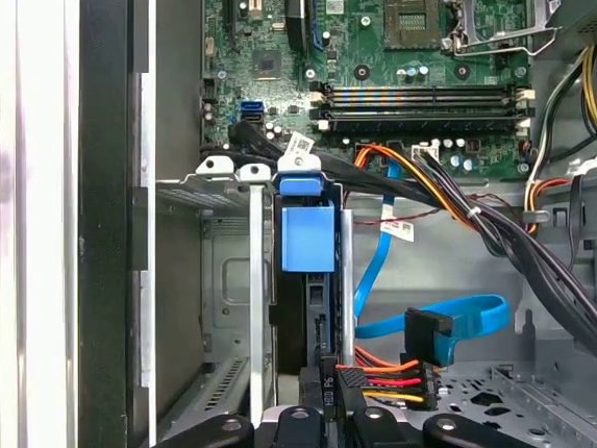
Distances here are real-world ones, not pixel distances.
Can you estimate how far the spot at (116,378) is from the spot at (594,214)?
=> 26.0 cm
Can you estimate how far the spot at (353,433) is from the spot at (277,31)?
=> 28.7 cm
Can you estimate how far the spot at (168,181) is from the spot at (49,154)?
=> 22.7 cm
